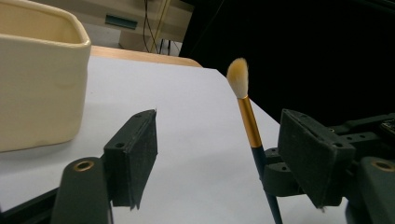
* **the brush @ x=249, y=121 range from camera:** 118mm.
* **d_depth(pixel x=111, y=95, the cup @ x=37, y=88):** 148mm.
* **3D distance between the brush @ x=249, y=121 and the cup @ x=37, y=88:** 156mm.
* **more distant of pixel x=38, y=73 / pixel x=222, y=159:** Pixel x=222, y=159.
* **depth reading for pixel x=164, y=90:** 370mm.
